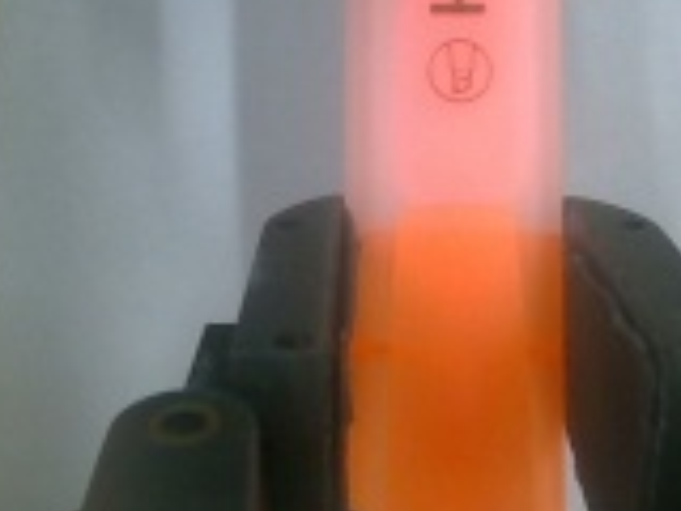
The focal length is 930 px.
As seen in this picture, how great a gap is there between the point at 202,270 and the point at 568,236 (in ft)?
0.257

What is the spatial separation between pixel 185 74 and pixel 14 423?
0.203 ft

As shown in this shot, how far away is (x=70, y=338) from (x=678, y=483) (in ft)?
0.339

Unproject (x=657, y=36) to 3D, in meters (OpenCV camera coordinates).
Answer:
(0.056, -0.039, 0.161)

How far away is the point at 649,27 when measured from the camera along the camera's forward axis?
0.161 metres

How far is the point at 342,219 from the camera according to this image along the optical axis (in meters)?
0.087

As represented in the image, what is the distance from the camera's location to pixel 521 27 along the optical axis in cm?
8.3

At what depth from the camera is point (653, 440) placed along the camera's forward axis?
2.69 inches

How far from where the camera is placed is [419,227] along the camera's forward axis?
0.267 feet

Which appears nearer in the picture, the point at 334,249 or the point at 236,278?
the point at 334,249

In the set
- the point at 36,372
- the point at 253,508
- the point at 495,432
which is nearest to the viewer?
the point at 253,508

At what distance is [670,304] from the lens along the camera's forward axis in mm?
72

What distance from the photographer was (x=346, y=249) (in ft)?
0.277

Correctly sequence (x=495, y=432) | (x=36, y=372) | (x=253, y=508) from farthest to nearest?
(x=36, y=372)
(x=495, y=432)
(x=253, y=508)

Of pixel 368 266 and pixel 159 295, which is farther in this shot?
pixel 159 295

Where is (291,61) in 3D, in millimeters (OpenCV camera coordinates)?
(-8, -33, 156)

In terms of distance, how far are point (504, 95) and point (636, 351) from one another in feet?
0.087

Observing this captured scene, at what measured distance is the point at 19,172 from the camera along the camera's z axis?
0.151 m

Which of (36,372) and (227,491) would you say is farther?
(36,372)

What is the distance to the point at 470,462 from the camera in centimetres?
7.9

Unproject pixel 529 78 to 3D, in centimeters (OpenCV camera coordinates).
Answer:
(1.7, -1.6, 8.3)
